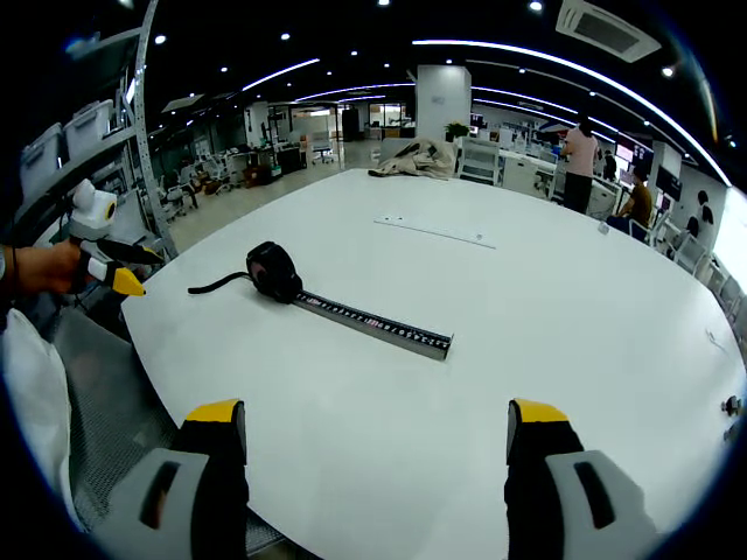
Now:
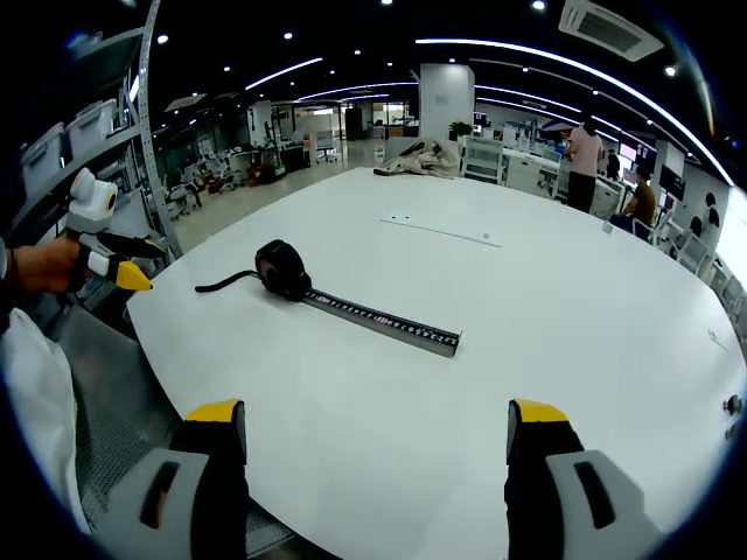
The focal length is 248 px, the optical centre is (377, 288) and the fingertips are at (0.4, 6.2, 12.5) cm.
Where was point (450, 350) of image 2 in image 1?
[441, 353]
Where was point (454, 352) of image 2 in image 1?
[445, 356]
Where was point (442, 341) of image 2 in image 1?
[434, 344]
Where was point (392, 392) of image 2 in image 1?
[383, 395]
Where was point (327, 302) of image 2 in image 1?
[318, 304]
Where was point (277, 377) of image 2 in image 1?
[268, 379]
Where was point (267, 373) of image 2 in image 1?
[259, 375]
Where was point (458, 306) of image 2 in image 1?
[450, 308]
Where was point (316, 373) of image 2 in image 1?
[307, 376]
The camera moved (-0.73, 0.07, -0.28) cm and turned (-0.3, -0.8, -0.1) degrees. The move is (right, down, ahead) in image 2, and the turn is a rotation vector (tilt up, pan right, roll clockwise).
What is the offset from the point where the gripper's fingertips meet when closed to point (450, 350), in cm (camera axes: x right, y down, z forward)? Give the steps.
Same point in image 1: (441, 353)
Lens distortion: small
Without the rotation = (441, 353) rotated by (0.3, 0.8, 0.1) degrees = (445, 352)
Parallax in x = 445 − 450 = -5 px, too small to triangulate
Estimated depth ≈ 28.2 cm
Right of the camera ≈ 8.7 cm
Down from the camera ≈ 7.5 cm
From the fingertips = (right, down, depth) − fingertips = (8.7, 7.5, 28.2) − (0.4, 6.2, 12.5) = (8.3, 1.3, 15.7) cm
If I closed now, would that point be between the fingertips? no
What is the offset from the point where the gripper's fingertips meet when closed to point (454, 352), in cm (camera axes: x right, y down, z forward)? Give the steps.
Same point in image 1: (445, 356)
Lens distortion: small
Without the rotation = (445, 356) rotated by (0.3, 0.8, 0.1) degrees = (449, 355)
Parallax in x = 449 − 454 = -5 px, too small to triangulate
Estimated depth ≈ 28.0 cm
Right of the camera ≈ 9.2 cm
Down from the camera ≈ 7.7 cm
From the fingertips = (right, down, depth) − fingertips = (9.2, 7.7, 28.0) − (0.4, 6.2, 12.5) = (8.8, 1.5, 15.5) cm
If I closed now, would that point be between the fingertips? no
